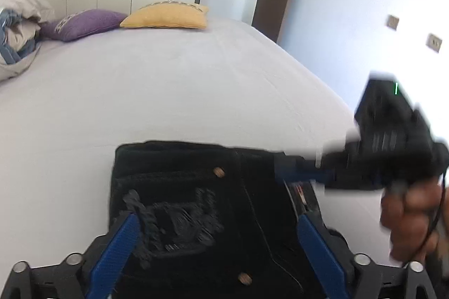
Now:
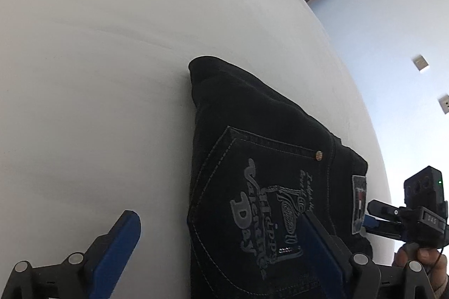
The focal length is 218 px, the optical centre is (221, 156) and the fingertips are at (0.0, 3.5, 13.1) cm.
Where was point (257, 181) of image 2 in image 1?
[143, 202]
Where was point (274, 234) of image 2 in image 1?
[159, 236]
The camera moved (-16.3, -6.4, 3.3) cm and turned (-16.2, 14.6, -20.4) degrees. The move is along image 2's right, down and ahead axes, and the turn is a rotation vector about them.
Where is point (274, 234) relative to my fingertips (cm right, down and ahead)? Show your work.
Same point in image 1: (159, 236)
Lens distortion: too large to triangulate
Estimated depth ~ 14.0 cm
Right of the camera ~ 3.6 cm
Down from the camera ~ 5.4 cm
Offset = (right, down, depth) - fingertips = (3.6, 5.4, 14.0) - (0.0, 3.5, 13.1) = (3.6, 1.9, 0.9) cm
Is that point where the fingertips would close? no
